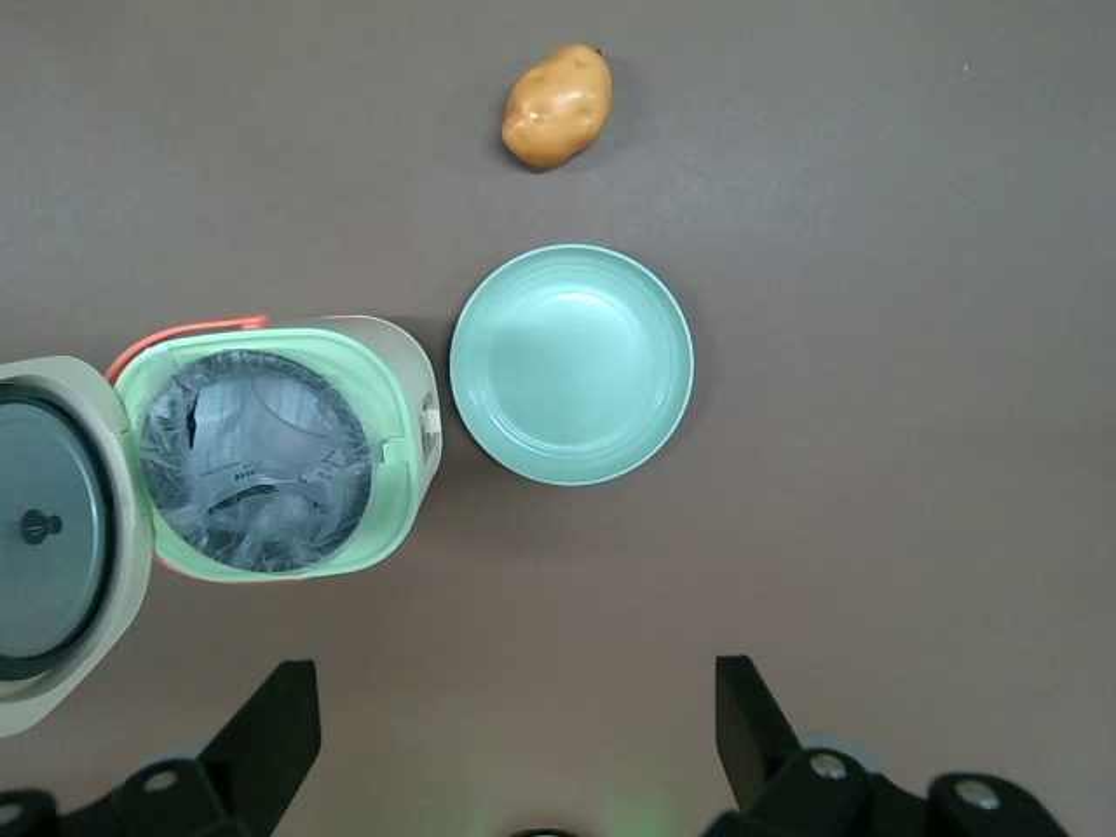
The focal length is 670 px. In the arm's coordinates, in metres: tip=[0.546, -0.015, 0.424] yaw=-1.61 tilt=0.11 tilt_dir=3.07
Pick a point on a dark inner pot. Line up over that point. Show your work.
Dark inner pot: pixel (264, 457)
Where the gripper would land: (557, 363)
Offset right in the image ≈ -0.173 m
Offset up in the image ≈ -0.025 m
Image right, in the arm's axes = (cos(yaw), sin(yaw)) = (cos(-1.61), sin(-1.61)) = (-0.039, -0.999)
Image up, in the arm's axes = (-sin(yaw), cos(yaw)) = (0.999, -0.039)
Move = offset right × image right + offset up × image up = -0.173 × (-0.039, -0.999) + (-0.025) × (0.999, -0.039) = (-0.018, 0.174) m
New position = tip + move = (0.546, -0.015) + (-0.018, 0.174) = (0.528, 0.159) m
Distance to move = √((-0.018)² + 0.174²) = 0.175 m
Lined up before moving (within 0.02 m)? 0.175 ≥ 0.02, so no
